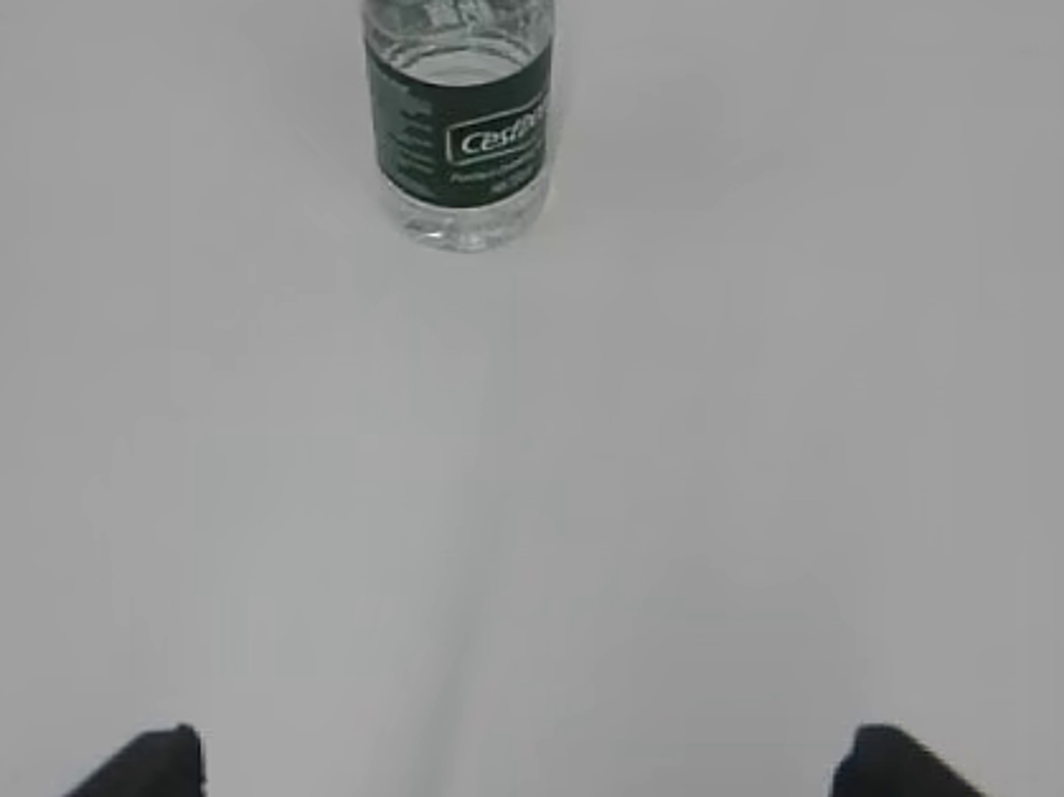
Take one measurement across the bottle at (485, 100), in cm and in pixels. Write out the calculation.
Actual span ~ 5.9 cm
Edge pixels: (369, 100), (552, 100)
Span in the image = 552 - 369 = 183 px
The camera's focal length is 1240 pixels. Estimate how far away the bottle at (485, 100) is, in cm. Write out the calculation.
Depth = focal length * actual span / span in the image = 1240 * 5.9 / 183 = 40.0 cm
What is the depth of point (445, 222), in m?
0.434
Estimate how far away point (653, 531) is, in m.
0.396
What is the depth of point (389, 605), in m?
0.381
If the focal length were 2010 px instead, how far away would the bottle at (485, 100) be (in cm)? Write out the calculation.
Depth = focal length * actual span / span in the image = 2010 * 5.9 / 183 = 64.8 cm
